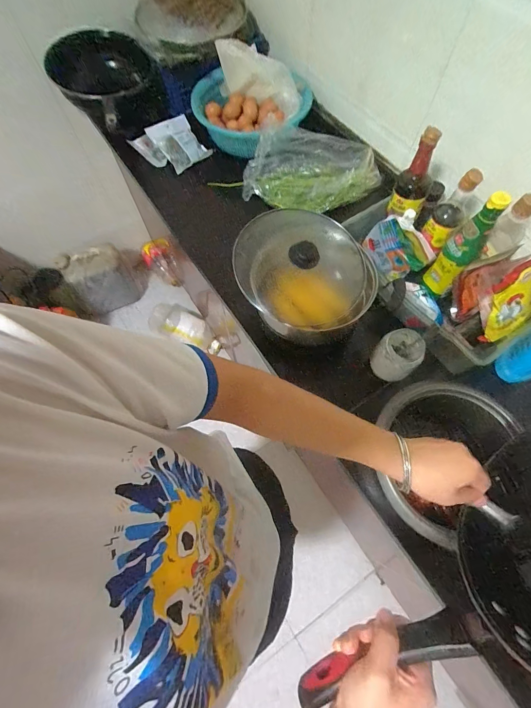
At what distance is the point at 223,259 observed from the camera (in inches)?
44.24

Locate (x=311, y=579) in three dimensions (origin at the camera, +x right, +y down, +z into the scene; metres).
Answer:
(0.158, 0.775, 1.118)

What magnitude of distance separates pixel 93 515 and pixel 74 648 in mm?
65

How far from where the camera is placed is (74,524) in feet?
0.638

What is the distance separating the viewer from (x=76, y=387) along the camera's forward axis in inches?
8.47

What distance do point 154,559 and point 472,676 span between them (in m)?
1.361

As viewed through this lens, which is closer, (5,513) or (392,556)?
(5,513)

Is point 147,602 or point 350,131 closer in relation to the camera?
point 147,602

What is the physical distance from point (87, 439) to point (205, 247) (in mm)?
1008

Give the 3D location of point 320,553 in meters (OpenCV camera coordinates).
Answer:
(0.201, 0.724, 1.184)

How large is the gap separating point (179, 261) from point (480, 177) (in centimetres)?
142.1

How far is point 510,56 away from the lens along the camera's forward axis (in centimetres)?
67.4

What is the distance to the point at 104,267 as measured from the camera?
4.908 ft

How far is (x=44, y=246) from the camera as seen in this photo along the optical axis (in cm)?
145.0

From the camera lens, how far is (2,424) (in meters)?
0.181

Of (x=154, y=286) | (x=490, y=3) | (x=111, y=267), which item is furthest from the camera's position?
(x=154, y=286)

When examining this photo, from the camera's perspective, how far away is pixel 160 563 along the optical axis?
0.765 ft

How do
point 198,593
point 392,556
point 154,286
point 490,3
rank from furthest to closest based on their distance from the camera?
point 154,286, point 392,556, point 490,3, point 198,593

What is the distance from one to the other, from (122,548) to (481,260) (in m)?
0.751

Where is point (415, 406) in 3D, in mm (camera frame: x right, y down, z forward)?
(292, 102, 635)

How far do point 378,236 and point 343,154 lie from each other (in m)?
0.285

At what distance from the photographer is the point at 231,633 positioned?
0.331 metres

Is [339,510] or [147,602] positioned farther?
[339,510]
